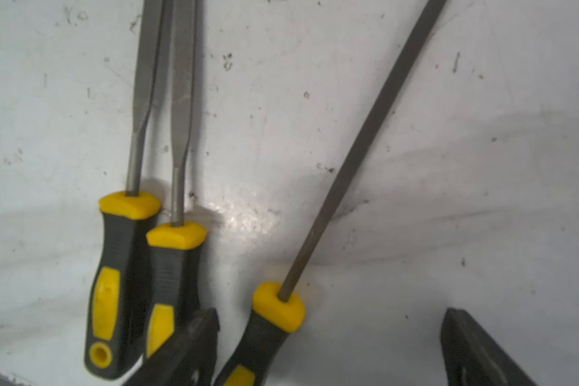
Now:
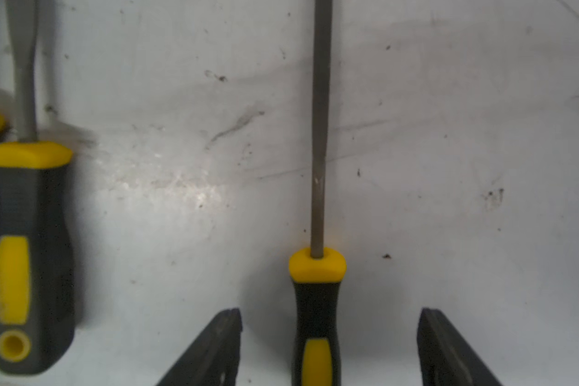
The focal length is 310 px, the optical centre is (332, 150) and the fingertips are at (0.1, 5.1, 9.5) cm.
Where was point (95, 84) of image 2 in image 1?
[227, 175]
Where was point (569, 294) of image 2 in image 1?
out of view
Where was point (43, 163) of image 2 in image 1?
[189, 245]
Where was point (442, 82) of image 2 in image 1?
[556, 172]
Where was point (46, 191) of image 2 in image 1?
[189, 266]
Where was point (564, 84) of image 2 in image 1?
out of view
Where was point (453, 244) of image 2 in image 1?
[576, 348]
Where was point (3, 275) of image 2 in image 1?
[154, 334]
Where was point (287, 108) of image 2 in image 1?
[391, 197]
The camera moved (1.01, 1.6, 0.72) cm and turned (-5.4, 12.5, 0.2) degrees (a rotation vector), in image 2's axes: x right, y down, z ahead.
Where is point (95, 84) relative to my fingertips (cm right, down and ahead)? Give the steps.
Match in image 1: (227, 175)
Lens distortion: small, but non-square pixels can throw off triangulation
Depth by eye ~ 8.8 cm
Right of the camera ~ -6.7 cm
Down from the camera ~ -1.7 cm
Offset = (right, down, depth) - fingertips = (-6.7, -1.7, 8.8) - (0.1, 5.1, 9.5) = (-6.8, -6.8, -0.7) cm
Is that point where the fingertips would close? no
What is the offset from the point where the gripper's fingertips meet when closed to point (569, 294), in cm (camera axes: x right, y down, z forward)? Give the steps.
Match in image 1: out of view, so can't triangulate
Depth by eye ~ 10.9 cm
Right of the camera ~ 8.4 cm
Down from the camera ~ 4.7 cm
Offset = (right, down, depth) - fingertips = (8.4, 4.7, 10.9) - (0.1, 5.1, 9.5) = (8.3, -0.4, 1.4) cm
Is that point where the fingertips would close? no
